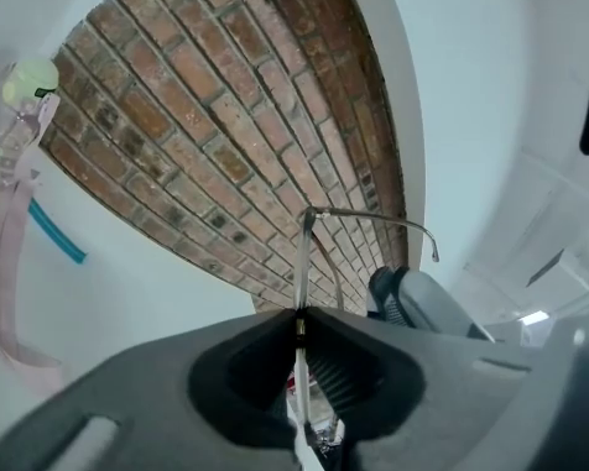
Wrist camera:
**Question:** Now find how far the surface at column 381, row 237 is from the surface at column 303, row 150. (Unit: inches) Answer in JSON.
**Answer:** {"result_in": 25.5}

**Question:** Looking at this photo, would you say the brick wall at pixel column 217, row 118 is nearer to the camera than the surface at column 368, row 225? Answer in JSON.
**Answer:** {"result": true}

